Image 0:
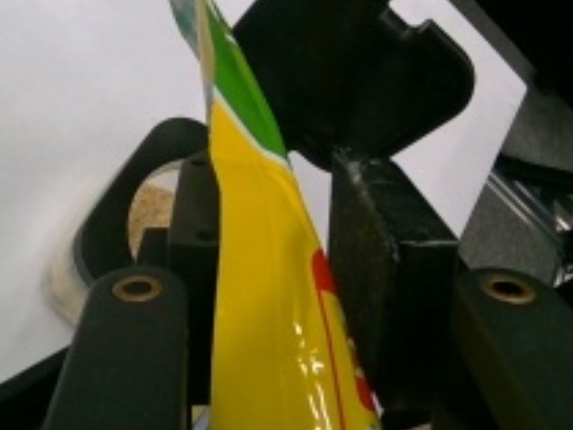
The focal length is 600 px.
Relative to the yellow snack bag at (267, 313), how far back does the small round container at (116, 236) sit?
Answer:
approximately 114 mm
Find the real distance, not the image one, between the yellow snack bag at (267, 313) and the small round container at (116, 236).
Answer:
approximately 126 mm
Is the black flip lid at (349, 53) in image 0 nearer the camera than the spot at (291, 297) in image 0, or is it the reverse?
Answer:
the spot at (291, 297) in image 0
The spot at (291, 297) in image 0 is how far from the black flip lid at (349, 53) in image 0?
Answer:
approximately 128 mm
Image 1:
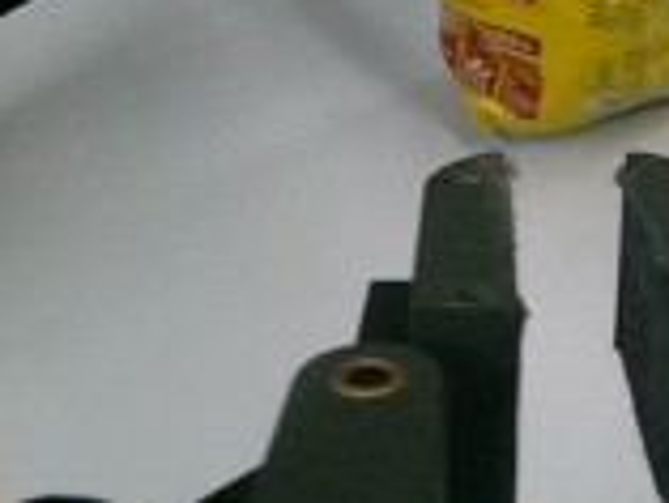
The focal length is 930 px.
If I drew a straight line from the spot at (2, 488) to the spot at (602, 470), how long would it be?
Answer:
approximately 188 mm
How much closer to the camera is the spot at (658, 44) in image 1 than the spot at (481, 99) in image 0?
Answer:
172 mm
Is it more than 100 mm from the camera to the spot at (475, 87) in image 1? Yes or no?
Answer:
yes
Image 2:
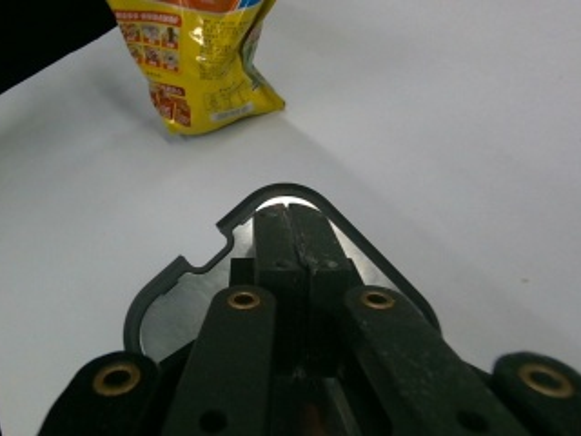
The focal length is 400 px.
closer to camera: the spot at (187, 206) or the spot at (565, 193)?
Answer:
the spot at (565, 193)
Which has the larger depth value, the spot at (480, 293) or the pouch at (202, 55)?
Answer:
the pouch at (202, 55)
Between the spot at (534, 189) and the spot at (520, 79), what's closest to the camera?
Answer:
the spot at (534, 189)
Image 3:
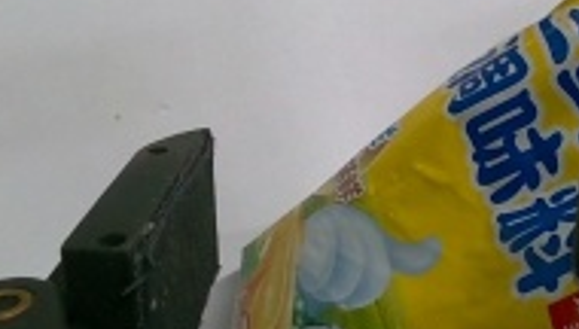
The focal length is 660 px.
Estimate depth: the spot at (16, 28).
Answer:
approximately 225 mm
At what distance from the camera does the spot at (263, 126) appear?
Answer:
approximately 263 mm
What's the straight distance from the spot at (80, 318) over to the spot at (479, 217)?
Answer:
approximately 100 mm
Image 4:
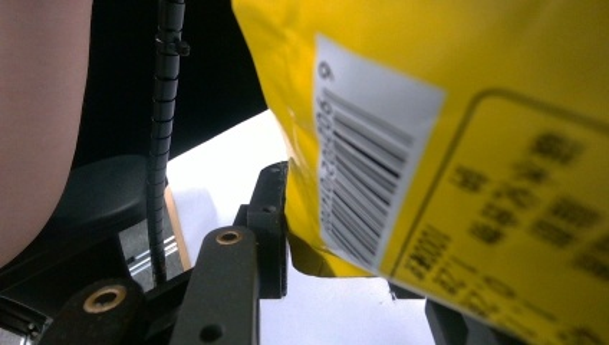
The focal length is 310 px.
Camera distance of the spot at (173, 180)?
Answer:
approximately 349 mm
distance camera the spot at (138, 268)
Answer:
approximately 1134 mm
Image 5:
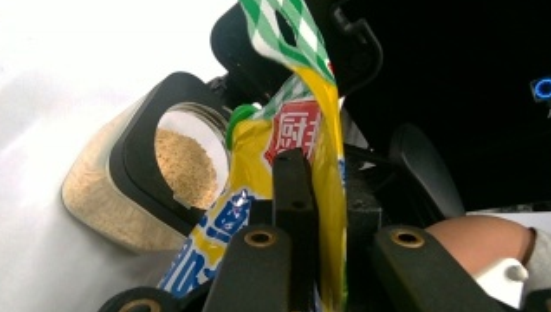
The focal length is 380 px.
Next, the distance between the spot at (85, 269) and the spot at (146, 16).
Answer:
approximately 191 mm
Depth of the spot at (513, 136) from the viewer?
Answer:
approximately 1279 mm
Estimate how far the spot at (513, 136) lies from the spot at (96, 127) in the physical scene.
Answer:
approximately 1391 mm
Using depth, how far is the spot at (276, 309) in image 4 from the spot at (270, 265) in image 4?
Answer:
approximately 138 mm
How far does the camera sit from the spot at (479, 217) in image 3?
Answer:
approximately 147 mm
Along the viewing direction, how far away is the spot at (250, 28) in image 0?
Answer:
approximately 199 mm
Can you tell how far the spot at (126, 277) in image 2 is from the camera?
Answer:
approximately 256 mm
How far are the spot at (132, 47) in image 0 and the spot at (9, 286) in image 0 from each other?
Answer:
approximately 139 mm
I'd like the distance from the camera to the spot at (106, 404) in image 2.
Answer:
approximately 50 mm
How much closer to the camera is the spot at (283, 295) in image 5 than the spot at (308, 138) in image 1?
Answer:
302 mm
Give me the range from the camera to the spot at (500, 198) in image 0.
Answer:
approximately 1450 mm
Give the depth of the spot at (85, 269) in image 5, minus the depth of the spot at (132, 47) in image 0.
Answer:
-96 mm
